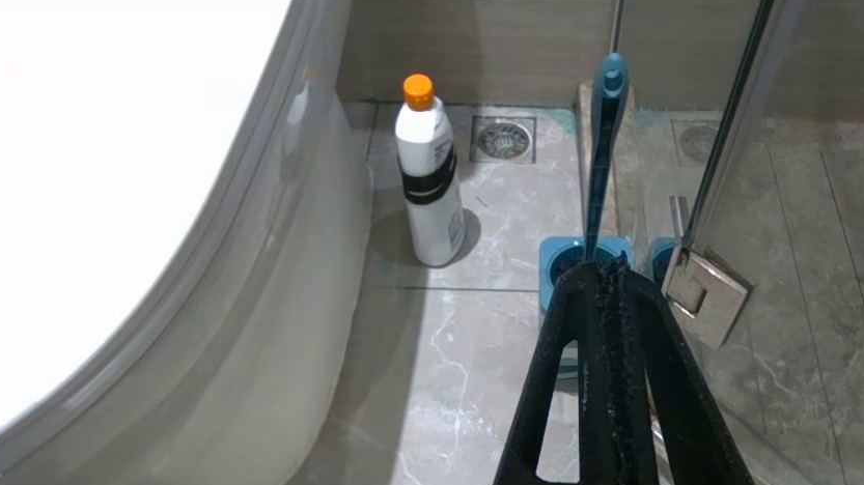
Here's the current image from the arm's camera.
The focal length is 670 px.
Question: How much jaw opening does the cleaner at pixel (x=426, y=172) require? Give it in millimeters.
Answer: I'd estimate 60 millimeters.

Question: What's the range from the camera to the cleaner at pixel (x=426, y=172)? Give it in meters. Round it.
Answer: 0.70 meters or so.

